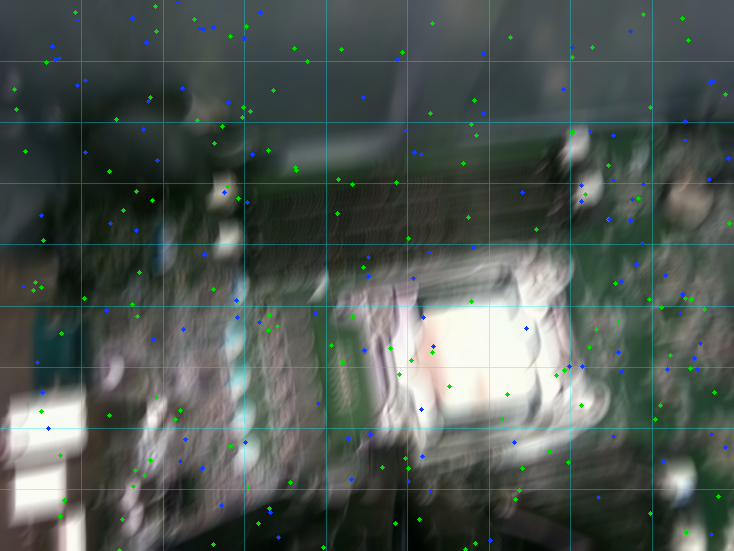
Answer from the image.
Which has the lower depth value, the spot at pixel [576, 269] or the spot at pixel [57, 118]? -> The spot at pixel [57, 118]
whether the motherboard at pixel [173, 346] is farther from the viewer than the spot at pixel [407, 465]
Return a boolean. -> True
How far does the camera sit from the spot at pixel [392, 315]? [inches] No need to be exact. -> 7 inches
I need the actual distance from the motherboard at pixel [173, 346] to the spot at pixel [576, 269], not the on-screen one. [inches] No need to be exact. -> 7 inches
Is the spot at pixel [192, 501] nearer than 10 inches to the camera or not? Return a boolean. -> True
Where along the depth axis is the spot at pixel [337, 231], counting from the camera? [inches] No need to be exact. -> 7 inches
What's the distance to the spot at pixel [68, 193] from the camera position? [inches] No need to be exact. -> 7 inches
